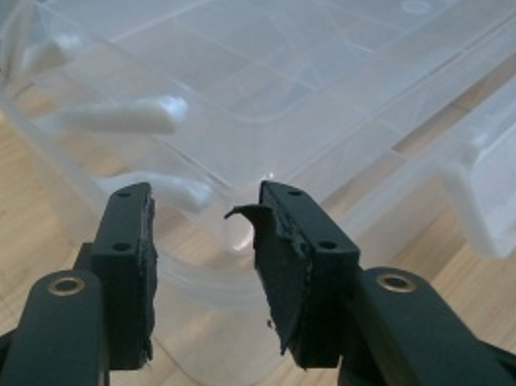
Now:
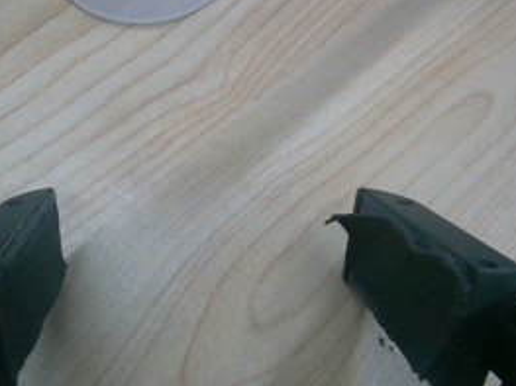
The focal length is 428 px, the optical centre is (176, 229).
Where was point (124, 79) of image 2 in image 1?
out of view
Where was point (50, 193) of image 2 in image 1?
on the gripper
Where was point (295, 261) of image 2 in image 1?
out of view
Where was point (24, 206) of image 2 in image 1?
on the gripper
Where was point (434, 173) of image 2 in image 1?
out of view
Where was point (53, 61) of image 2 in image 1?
out of view
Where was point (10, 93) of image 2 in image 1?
out of view
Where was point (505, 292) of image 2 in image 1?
on the gripper
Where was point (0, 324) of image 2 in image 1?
on the gripper
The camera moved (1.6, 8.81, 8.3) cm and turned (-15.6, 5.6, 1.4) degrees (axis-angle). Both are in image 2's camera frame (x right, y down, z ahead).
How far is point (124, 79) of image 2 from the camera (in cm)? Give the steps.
Match in image 1: out of view, so can't triangulate
Depth by eye ~ 13.3 cm
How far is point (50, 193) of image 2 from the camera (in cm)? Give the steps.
Match in image 1: it moves with the camera, so can't triangulate
Depth by eye ~ 9.3 cm
